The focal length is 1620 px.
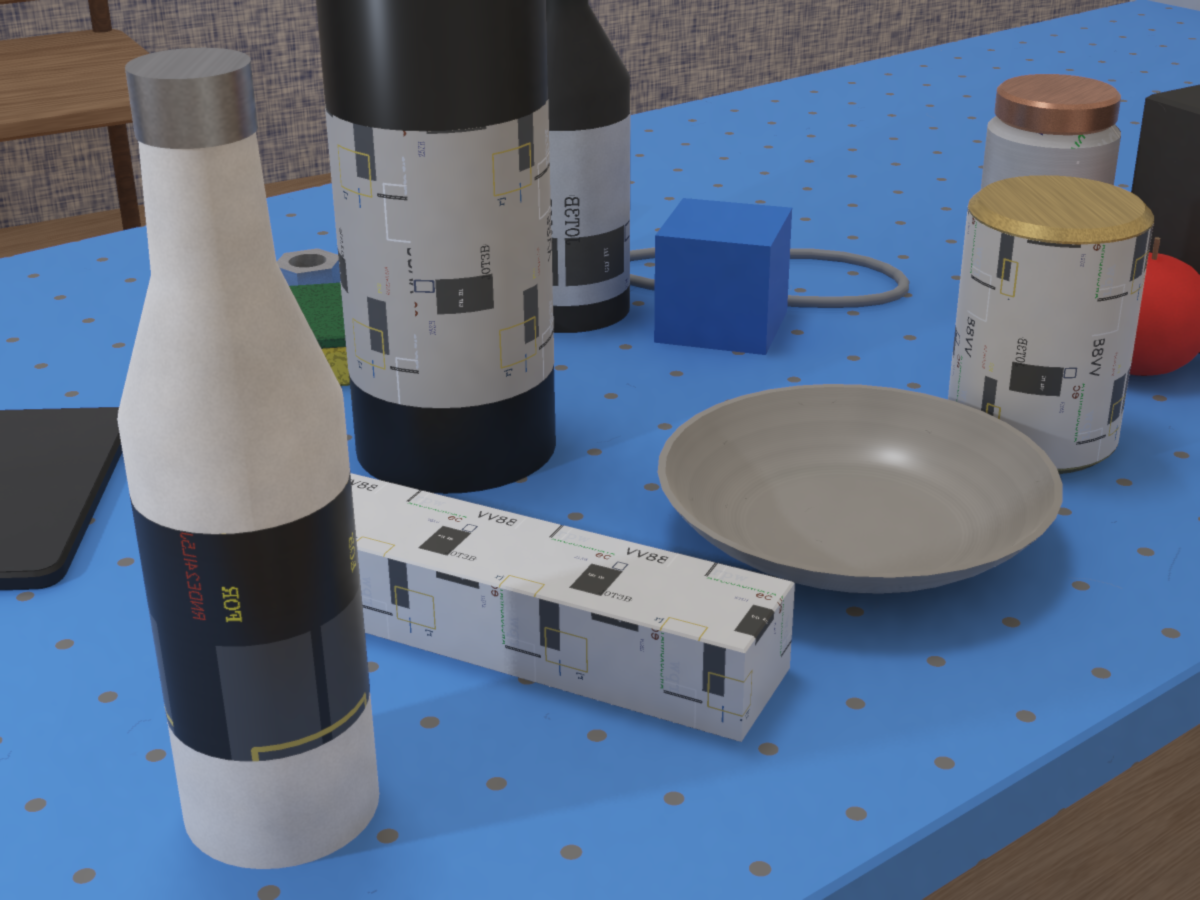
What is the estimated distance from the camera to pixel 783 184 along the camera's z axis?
102.4cm

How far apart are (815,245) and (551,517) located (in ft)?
1.112

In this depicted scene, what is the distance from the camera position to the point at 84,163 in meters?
3.011

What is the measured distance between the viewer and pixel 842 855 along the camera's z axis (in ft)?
1.577

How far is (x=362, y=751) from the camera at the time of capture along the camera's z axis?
482 mm

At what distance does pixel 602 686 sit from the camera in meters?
0.544

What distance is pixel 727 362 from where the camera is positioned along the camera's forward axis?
0.788 meters

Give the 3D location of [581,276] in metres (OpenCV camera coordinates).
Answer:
(-0.009, -0.087, 0.808)

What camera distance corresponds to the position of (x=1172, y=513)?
657mm

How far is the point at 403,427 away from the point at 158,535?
0.786ft

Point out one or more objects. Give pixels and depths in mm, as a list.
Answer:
- box (572, 608): 535 mm
- can (1051, 310): 648 mm

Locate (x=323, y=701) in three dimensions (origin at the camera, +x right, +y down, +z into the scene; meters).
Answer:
(-0.078, 0.071, 0.459)

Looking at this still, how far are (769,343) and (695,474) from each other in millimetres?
168

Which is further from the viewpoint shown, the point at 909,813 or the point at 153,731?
the point at 153,731

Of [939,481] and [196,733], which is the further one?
[939,481]

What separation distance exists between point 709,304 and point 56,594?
1.116 ft

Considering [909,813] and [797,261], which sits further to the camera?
[797,261]

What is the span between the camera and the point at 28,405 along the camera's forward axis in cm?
75.2
